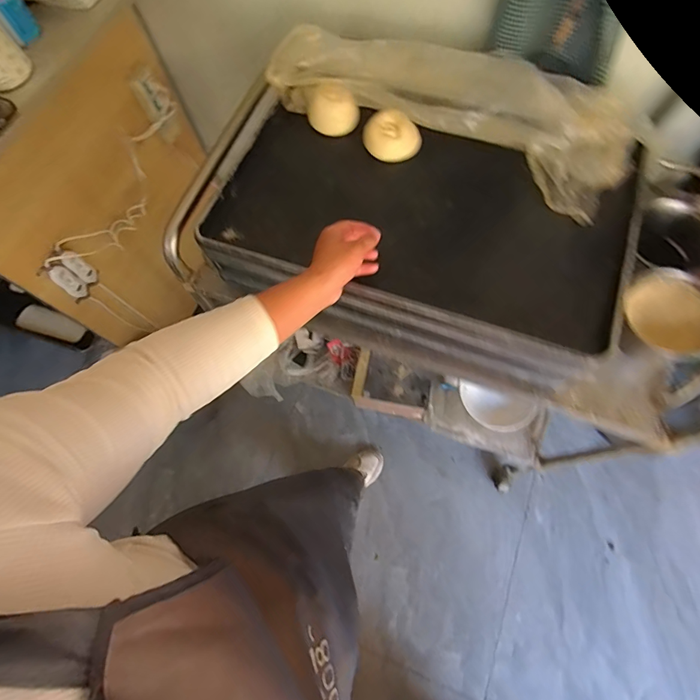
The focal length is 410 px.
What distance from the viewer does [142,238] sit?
1060 mm

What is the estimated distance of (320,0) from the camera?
102.9 centimetres

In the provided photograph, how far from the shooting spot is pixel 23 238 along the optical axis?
31.12 inches

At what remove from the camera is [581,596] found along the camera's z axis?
115.9cm

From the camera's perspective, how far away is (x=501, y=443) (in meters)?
0.992

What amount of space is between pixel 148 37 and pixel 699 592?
1.958 meters

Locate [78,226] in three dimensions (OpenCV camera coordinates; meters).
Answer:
(-0.568, -0.258, 0.861)

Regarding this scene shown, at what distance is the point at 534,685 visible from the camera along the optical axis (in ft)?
3.456

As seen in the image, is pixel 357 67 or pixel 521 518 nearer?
pixel 357 67

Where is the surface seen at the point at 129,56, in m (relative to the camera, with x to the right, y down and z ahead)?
(-0.453, -0.605, 0.847)

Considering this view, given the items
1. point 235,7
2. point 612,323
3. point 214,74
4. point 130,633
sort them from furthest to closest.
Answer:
point 214,74, point 235,7, point 612,323, point 130,633

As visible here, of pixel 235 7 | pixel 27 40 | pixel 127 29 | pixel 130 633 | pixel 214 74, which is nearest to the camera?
pixel 130 633

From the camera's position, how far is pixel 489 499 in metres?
1.217

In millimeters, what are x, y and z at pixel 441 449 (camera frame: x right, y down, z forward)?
(280, 304, 1262)

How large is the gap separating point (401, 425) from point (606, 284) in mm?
829

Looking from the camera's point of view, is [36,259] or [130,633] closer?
[130,633]

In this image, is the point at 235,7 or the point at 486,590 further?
the point at 486,590

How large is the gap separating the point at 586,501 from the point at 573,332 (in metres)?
0.964

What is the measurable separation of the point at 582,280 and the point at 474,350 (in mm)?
167

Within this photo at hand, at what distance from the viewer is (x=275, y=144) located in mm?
691

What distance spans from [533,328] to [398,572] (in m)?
0.927

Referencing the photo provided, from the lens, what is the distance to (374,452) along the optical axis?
1273 mm

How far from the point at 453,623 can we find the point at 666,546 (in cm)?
66.5
